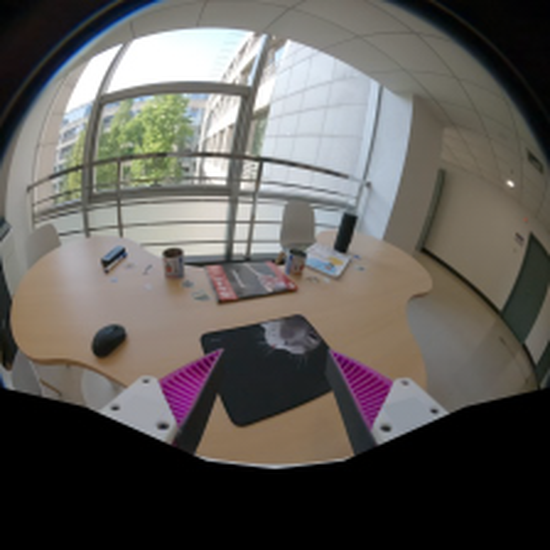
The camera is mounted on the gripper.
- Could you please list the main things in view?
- In view are a wooden table, a computer mouse, a dark mat, a stapler, two mugs, a magazine or book, a dark cylinder, chairs, a large window with a railing and the gripper's fingers.
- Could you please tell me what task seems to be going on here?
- A gripper seems to be poised over a desk, perhaps about to handle or tidy something on it.
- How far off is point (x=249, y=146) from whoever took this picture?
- 1.772m
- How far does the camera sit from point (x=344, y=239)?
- 1.072m
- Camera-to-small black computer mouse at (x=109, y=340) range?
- 0.358m
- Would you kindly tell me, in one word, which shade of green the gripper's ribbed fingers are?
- Magenta
